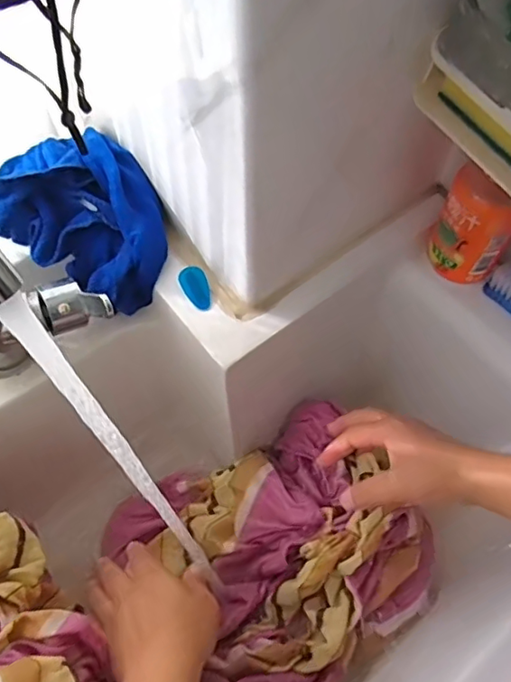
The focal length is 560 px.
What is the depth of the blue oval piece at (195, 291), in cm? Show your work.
Endpoints: (185, 266), (207, 311)
Real size ~ 4.2 cm
Size in the image = sqrt((207 - 185)**2 + (311 - 266)**2) = 50 px
Depth = focal length * real size / size in the image = 560 * 4.2 / 50 = 47.0 cm
